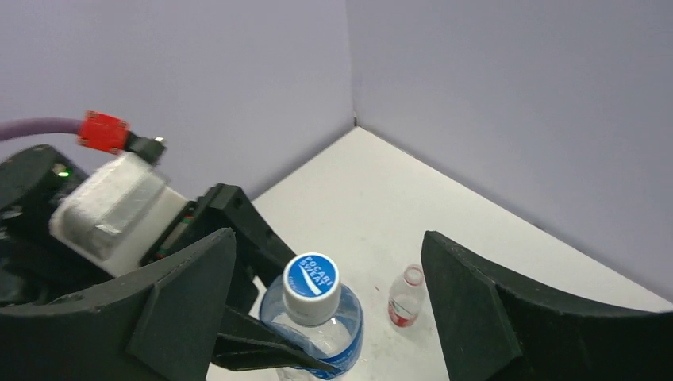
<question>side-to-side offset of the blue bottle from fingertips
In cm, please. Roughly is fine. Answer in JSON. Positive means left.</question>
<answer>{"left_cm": 1}</answer>
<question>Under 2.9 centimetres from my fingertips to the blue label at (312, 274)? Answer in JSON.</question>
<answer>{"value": false}</answer>
